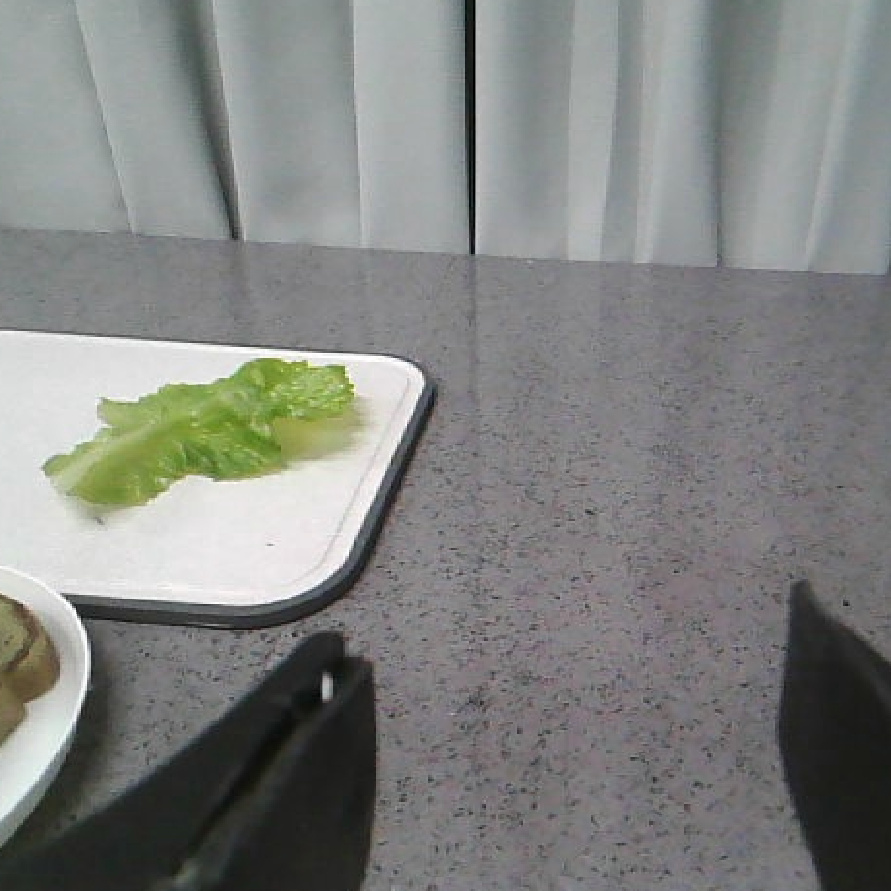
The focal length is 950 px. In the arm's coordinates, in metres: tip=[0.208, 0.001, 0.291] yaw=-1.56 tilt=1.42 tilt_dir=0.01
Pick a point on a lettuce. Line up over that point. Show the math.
Lettuce: pixel (217, 430)
Where the gripper would land: below the image
Error right in the image ≈ -0.177 m
Error up in the image ≈ 0.342 m
Image right, in the arm's axes = (cos(yaw), sin(yaw)) = (cos(-1.56), sin(-1.56)) = (0.011, -1.000)
Image up, in the arm's axes = (-sin(yaw), cos(yaw)) = (1.000, 0.011)
Move = error right · image right + error up · image up = -0.177 · (0.011, -1.000) + 0.342 · (1.000, 0.011) = (0.340, 0.181) m
Goal = tip + move = (0.208, 0.001) + (0.340, 0.181) = (0.548, 0.182) m
Length of the move = √(0.340² + 0.181²) = 0.385 m
Lined up already (within 0.02 m)? 0.385 ≥ 0.02, so no
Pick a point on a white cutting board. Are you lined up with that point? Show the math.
White cutting board: pixel (239, 553)
Where the gripper would land: below the image
Error right in the image ≈ -0.147 m
Error up in the image ≈ 0.263 m
Image right, in the arm's axes = (cos(yaw), sin(yaw)) = (cos(-1.56), sin(-1.56)) = (0.011, -1.000)
Image up, in the arm's axes = (-sin(yaw), cos(yaw)) = (1.000, 0.011)
Move = error right · image right + error up · image up = -0.147 · (0.011, -1.000) + 0.263 · (1.000, 0.011) = (0.261, 0.150) m
Goal = tip + move = (0.208, 0.001) + (0.261, 0.150) = (0.469, 0.151) m
Length of the move = √(0.261² + 0.150²) = 0.301 m
Lined up (within 0.02 m)? 0.301 ≥ 0.02, so no
